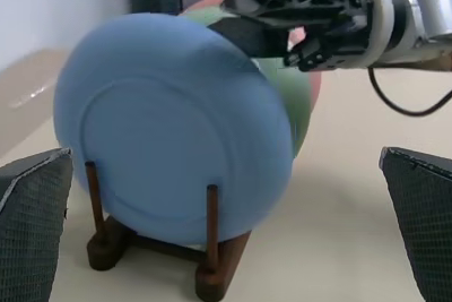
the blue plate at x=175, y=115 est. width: 17.0 cm.
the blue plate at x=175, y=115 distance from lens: 27.9 cm.
